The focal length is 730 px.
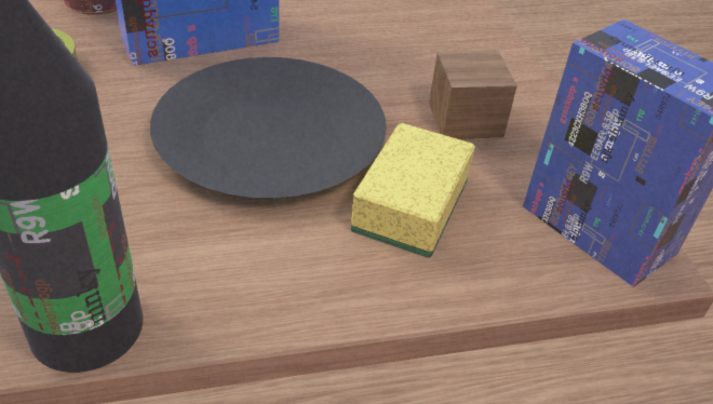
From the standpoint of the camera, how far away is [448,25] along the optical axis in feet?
2.716

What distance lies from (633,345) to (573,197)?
104.0 centimetres

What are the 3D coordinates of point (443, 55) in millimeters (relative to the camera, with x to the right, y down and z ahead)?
(79, -133, 666)

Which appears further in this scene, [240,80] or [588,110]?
[240,80]

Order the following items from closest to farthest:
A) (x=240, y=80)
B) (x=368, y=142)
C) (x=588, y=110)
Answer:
(x=588, y=110)
(x=368, y=142)
(x=240, y=80)

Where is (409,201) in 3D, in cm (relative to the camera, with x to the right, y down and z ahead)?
(4.0, 0.0, 54.2)

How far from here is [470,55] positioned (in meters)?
0.669

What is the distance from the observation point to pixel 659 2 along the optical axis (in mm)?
2615

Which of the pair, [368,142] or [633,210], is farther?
[368,142]

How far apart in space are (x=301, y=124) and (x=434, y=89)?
0.130 meters

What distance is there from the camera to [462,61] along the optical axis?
2.169ft

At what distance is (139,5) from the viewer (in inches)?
27.08

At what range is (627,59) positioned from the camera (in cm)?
48.9

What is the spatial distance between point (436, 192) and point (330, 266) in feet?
0.321

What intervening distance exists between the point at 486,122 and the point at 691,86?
0.702ft

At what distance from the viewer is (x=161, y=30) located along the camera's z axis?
71.3 cm

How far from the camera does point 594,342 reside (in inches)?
58.10

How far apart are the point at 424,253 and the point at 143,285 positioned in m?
0.209

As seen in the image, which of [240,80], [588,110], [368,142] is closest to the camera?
[588,110]

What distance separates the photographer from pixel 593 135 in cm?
52.1

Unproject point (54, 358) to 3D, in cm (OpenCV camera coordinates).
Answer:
(-19.1, 9.9, 45.0)

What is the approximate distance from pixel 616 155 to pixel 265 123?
12.04 inches
